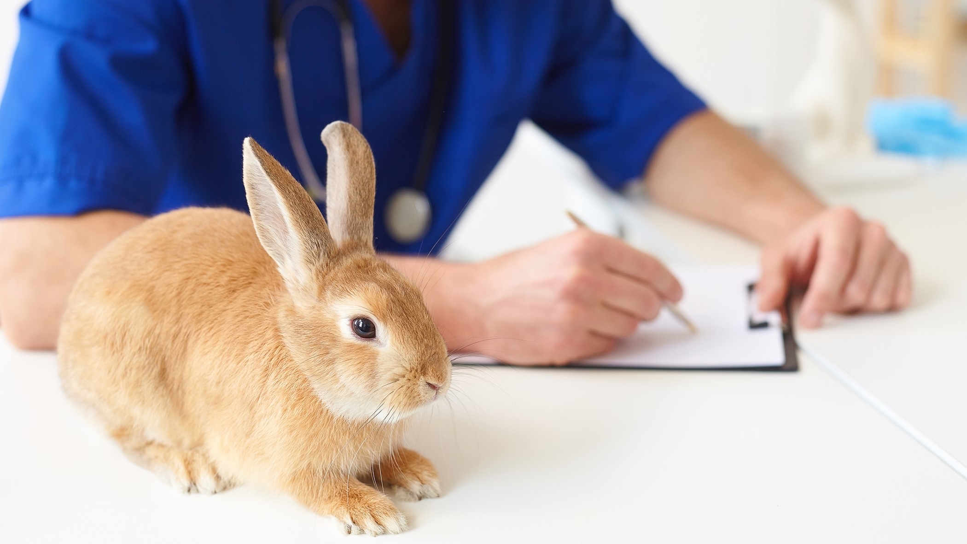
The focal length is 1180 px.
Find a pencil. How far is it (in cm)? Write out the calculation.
Pixel: (663, 302)
Edge pixels: (565, 210), (697, 332)
Span in the image = sqrt((697 - 565)**2 + (332 - 210)**2) = 180 px
True span ~ 11.4 cm
Distance = focal length * true span / span in the image = 1180 * 11.4 / 180 = 74.7 cm
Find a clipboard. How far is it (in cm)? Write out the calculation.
Pixel: (716, 329)
Edge pixels: (457, 361), (788, 315)
Span in the image = sqrt((788 - 457)**2 + (361 - 315)**2) = 334 px
True span ~ 20.9 cm
Distance = focal length * true span / span in the image = 1180 * 20.9 / 334 = 73.8 cm
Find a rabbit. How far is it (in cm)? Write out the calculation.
Pixel: (263, 346)
Edge pixels: (86, 270), (414, 409)
Span in the image = sqrt((414 - 86)**2 + (409 - 270)**2) = 356 px
True span ~ 16.2 cm
Distance = focal length * true span / span in the image = 1180 * 16.2 / 356 = 53.7 cm
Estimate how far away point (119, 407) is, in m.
0.563
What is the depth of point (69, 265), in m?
0.694
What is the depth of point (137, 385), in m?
0.552
